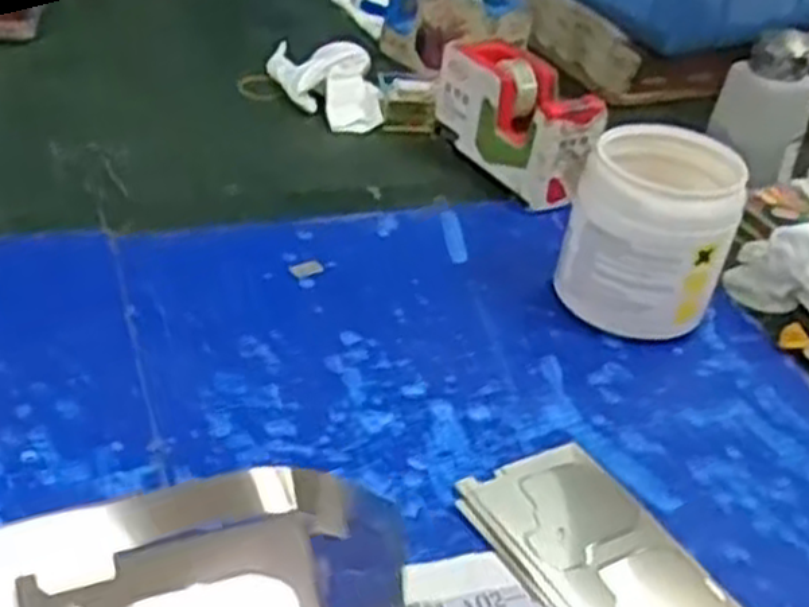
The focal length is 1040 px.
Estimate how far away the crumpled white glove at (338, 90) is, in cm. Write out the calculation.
Edges: (265, 66), (370, 66)
Real size ≈ 9.1 cm
Size in pixels = 370 − 265 = 105 px
Distance from the camera = focal length × real size ÷ size in pixels = 1040 × 9.1 ÷ 105 = 90.1 cm
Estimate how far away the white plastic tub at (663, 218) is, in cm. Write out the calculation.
Edges: (685, 128), (608, 334)
Real size ≈ 13.8 cm
Size in pixels = √((685 − 608)² + (334 − 128)²) = 220 px
Distance from the camera = focal length × real size ÷ size in pixels = 1040 × 13.8 ÷ 220 = 65.2 cm
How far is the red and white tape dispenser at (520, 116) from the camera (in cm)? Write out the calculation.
Edges: (440, 66), (585, 162)
Real size ≈ 13.3 cm
Size in pixels = √((585 − 440)² + (162 − 66)²) = 174 px
Distance from the camera = focal length × real size ÷ size in pixels = 1040 × 13.3 ÷ 174 = 79.5 cm
